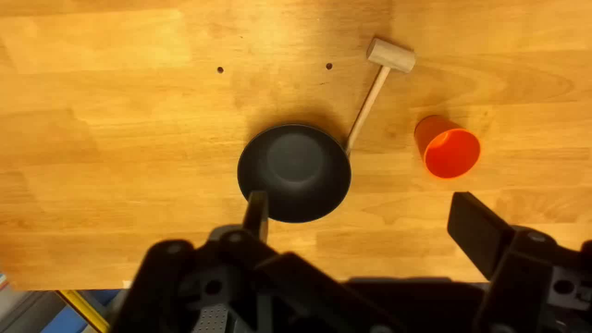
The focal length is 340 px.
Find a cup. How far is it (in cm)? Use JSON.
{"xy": [449, 146], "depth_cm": 52.9}
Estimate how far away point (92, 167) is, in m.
0.589
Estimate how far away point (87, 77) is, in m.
0.514
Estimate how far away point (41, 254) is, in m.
0.691
